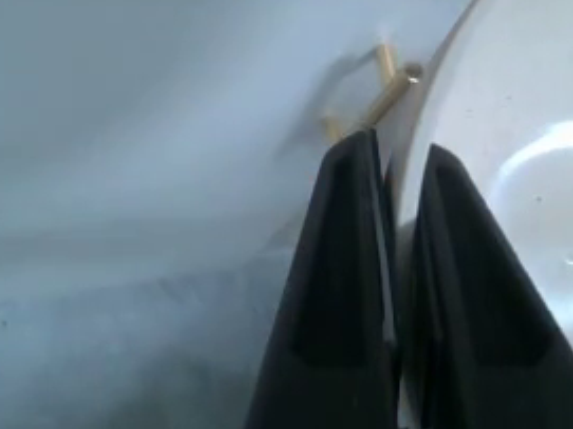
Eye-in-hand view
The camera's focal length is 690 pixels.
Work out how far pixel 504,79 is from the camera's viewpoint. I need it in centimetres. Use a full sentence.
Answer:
Pixel 504,79 lies at roughly 14.4cm from the camera.
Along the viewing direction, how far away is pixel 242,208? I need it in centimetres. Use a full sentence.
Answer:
Pixel 242,208 is at a depth of 60.2cm.
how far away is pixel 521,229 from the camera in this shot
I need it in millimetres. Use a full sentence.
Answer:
From where the picture was taken, pixel 521,229 is about 164mm away.
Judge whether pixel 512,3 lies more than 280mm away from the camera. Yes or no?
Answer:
No
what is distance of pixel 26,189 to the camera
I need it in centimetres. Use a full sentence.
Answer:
Along the camera's viewing axis, pixel 26,189 is 46.0cm out.
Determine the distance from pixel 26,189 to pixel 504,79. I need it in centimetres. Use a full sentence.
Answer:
The distance separating pixel 26,189 and pixel 504,79 is roughly 38.2cm.
